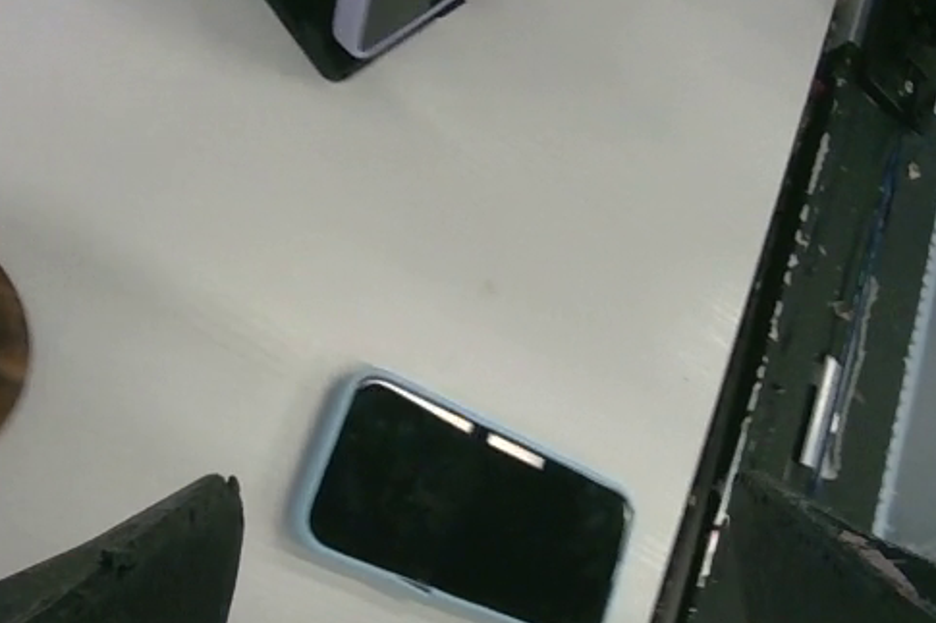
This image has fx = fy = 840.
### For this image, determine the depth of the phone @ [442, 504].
0.337 meters

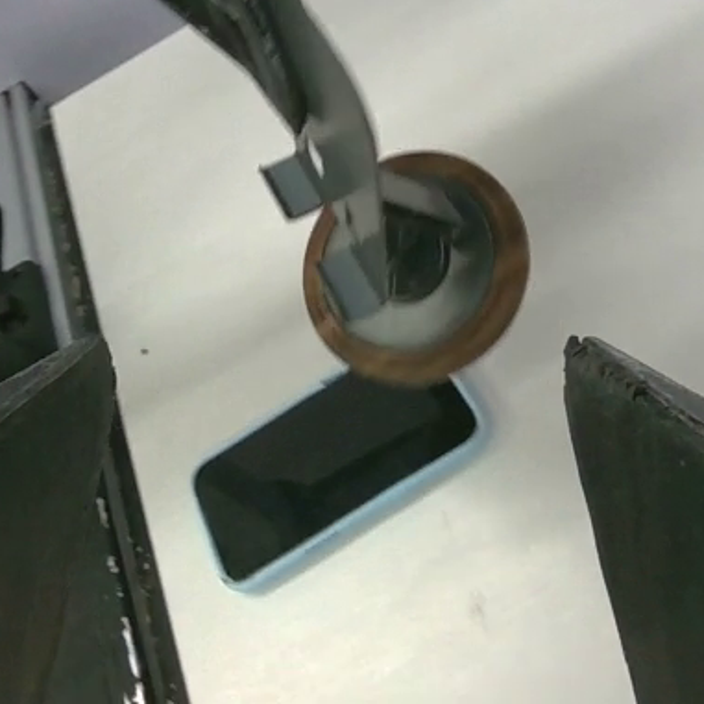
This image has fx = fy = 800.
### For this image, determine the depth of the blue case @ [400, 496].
0.381 meters

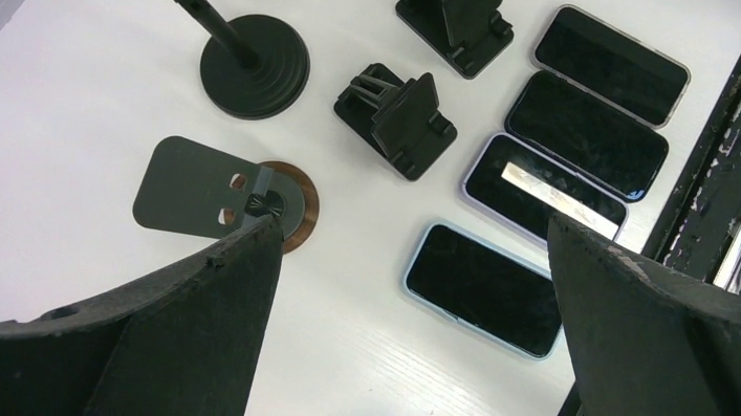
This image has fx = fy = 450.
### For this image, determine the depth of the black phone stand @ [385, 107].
0.369 meters

